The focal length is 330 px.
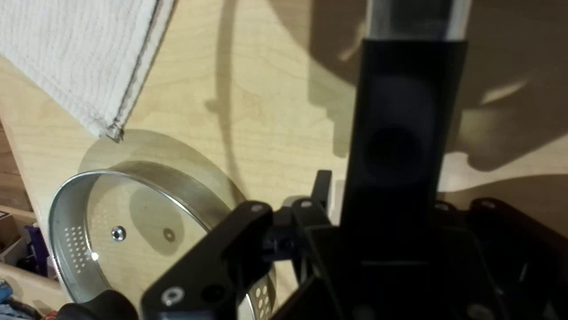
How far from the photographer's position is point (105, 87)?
231mm

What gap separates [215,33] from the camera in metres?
0.191

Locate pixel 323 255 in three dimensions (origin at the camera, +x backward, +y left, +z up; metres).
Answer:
(-0.091, -0.010, -0.027)

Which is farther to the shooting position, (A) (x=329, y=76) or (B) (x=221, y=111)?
(B) (x=221, y=111)

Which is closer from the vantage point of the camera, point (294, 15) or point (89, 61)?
point (294, 15)

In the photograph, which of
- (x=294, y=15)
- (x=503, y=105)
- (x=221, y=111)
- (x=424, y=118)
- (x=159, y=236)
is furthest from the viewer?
(x=159, y=236)

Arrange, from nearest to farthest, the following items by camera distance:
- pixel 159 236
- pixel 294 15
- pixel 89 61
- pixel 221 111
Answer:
pixel 294 15 < pixel 221 111 < pixel 89 61 < pixel 159 236

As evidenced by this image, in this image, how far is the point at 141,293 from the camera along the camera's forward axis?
0.309 metres

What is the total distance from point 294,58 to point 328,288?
13.3 cm

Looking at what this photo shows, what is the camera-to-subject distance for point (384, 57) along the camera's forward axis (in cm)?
9.5

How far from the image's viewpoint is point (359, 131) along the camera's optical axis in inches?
4.11

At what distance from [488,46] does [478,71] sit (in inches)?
0.42

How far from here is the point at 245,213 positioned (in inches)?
4.79

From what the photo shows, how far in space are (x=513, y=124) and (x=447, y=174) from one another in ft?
0.120

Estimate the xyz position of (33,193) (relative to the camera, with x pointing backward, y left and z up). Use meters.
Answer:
(-0.325, 0.251, -0.032)

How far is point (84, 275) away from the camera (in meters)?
0.308

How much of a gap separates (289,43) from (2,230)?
6.322ft

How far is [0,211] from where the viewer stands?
5.260 feet

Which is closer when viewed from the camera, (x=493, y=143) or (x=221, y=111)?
(x=493, y=143)

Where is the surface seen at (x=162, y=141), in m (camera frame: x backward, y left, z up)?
(-0.236, 0.090, 0.014)

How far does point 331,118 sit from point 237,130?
62mm

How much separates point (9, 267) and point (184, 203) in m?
1.400

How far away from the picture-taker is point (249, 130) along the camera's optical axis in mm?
205
